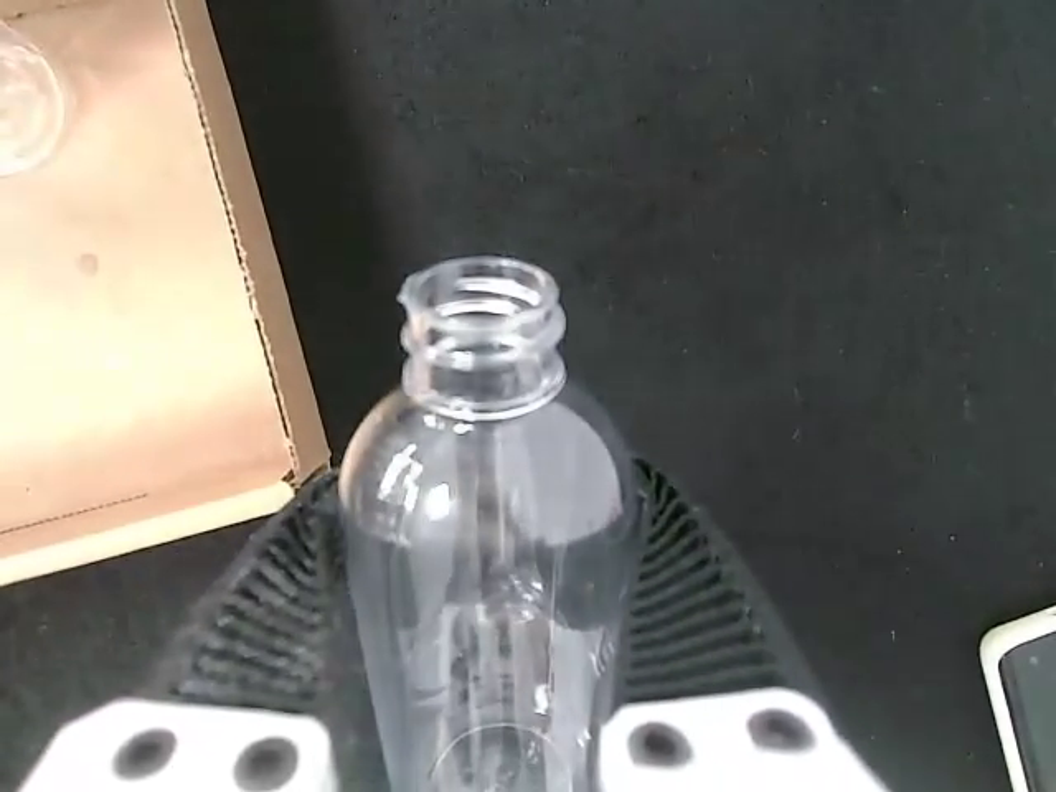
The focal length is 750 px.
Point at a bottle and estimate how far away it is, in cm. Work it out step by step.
Location: (489, 494)
Endpoints: (347, 524), (637, 524)
Span in pixels = 637 - 347 = 290 px
Real span ≈ 4.5 cm
Depth = focal length * real span / span in pixels = 750 * 4.5 / 290 = 11.6 cm
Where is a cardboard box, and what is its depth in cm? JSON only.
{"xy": [159, 421], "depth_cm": 21.5}
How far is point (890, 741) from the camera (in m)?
0.24
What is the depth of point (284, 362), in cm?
19.8
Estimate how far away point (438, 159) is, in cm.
22.1
